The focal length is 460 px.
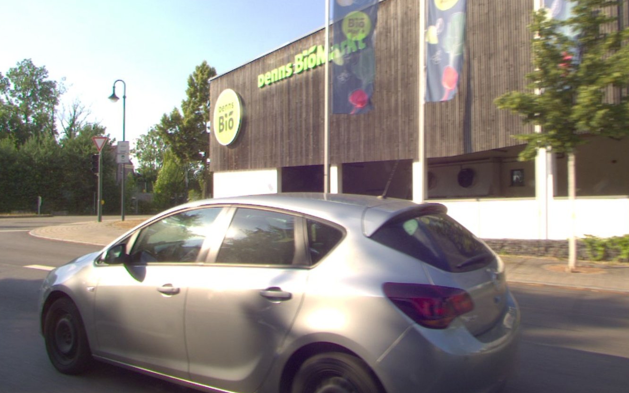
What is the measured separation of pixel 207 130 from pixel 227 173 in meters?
5.19

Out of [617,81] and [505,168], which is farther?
[505,168]

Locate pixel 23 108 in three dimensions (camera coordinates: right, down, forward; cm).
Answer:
(-3764, -1102, 6271)

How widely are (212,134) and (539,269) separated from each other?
22.9 meters

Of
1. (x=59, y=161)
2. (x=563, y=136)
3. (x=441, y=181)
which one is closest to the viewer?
(x=563, y=136)

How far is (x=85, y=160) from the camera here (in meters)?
42.5

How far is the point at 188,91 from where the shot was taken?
102ft

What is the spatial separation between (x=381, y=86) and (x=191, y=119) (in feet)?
52.9

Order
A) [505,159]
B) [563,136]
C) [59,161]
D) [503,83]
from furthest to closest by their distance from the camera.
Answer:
[59,161]
[505,159]
[503,83]
[563,136]

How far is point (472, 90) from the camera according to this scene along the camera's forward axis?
14.2 m

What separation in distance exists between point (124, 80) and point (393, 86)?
46.9ft

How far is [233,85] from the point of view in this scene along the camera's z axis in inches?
1048

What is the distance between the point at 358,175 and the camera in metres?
27.6

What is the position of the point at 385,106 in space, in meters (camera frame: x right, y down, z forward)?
(2.68, -3.28, 17.24)

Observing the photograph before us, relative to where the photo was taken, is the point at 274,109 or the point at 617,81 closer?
the point at 617,81

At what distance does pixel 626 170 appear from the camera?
53.2ft

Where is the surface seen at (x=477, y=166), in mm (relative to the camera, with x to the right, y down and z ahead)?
(7322, -1308, 20285)

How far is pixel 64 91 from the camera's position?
72.0 meters

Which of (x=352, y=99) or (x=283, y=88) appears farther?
(x=283, y=88)

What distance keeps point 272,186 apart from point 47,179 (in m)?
27.3

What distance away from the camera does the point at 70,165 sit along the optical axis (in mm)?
42901

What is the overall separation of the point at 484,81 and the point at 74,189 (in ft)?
127

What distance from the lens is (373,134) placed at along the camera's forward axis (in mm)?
17706
